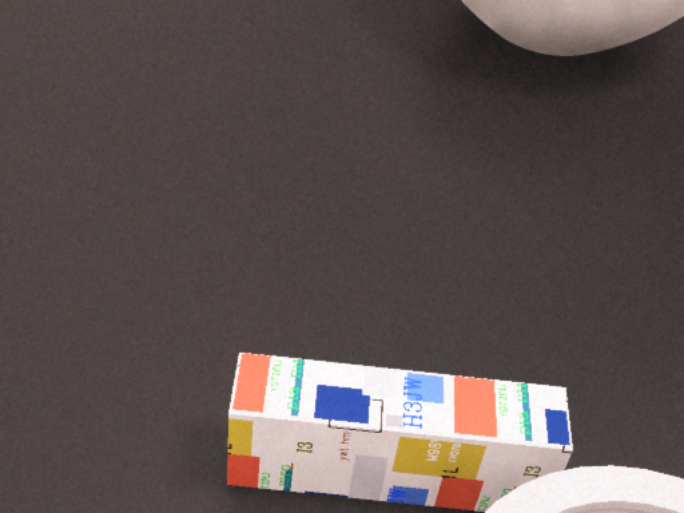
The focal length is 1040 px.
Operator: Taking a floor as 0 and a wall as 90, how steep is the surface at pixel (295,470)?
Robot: 90°
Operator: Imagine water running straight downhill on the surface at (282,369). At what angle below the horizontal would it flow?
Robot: 0°
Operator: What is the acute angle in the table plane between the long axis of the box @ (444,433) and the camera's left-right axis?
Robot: 4°
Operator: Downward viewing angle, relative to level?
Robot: 44°
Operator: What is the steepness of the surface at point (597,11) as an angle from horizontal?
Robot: 70°
